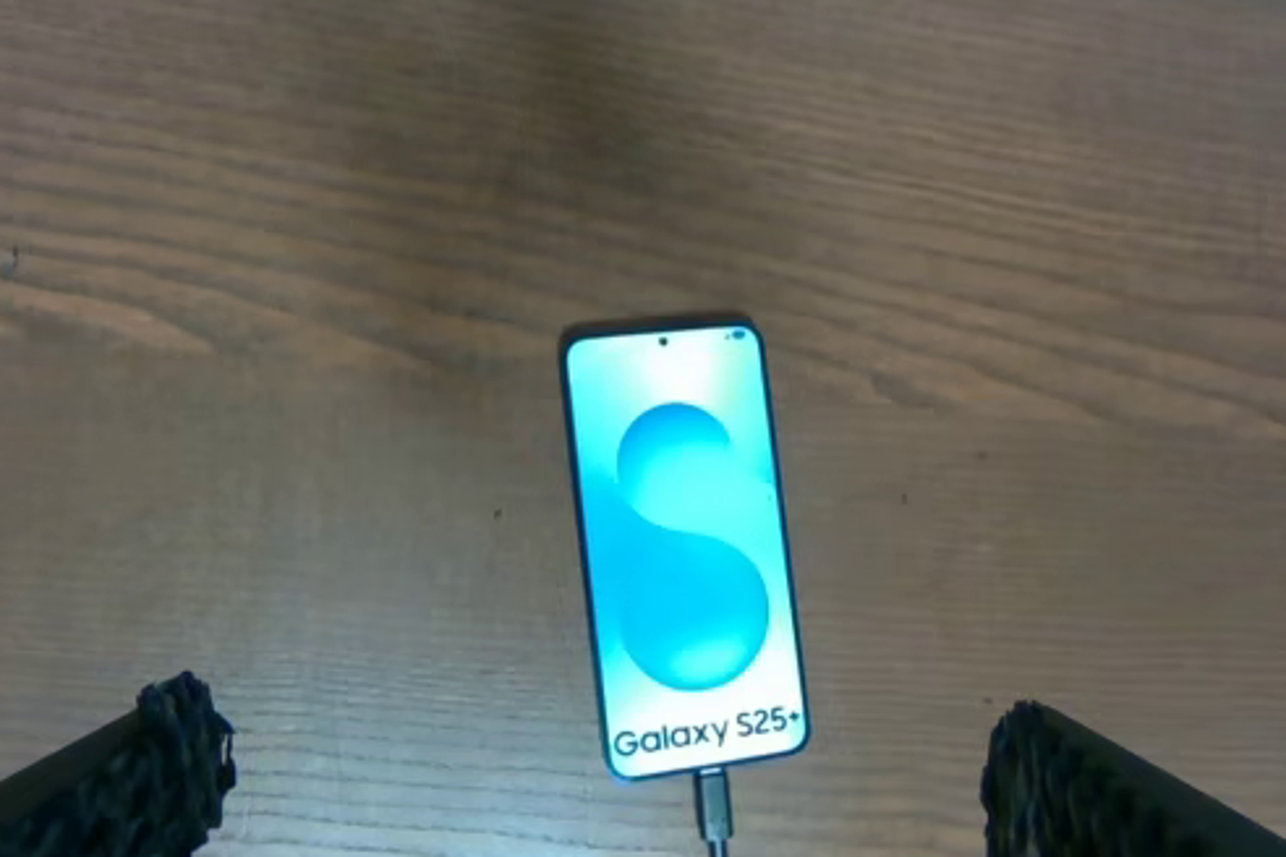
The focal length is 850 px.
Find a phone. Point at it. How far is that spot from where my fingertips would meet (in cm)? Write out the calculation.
Where the fingertips would meet: at (596, 753), depth ≈ 9.5 cm
Phone: at (699, 678), depth ≈ 30.1 cm
Ahead = object depth - fingertip depth = 30.1 - 9.5 = 20.6 cm
Right of the fingertips ≈ 3.4 cm
Down from the fingertips ≈ 4.6 cm
Distance = √(ahead² + right² + down²) = √(20.6² + 3.4² + 4.6²) = 21.4 cm
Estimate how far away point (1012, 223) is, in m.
0.345
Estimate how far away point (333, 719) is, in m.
0.287
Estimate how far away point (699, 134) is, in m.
0.325
